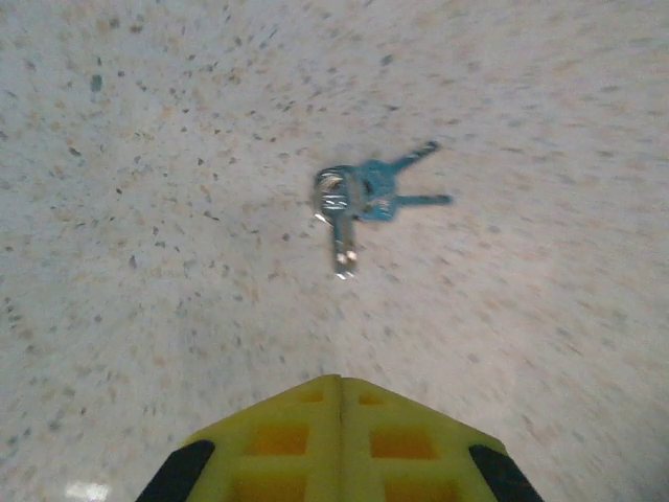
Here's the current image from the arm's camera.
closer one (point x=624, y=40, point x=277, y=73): Point x=277, y=73
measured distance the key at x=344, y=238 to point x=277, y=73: 2.4 inches
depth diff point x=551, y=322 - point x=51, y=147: 1.4 inches
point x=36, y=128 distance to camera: 4.9 inches
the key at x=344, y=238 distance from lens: 5.6 inches
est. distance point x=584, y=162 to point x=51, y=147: 7.5 inches
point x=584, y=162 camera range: 6.3 inches
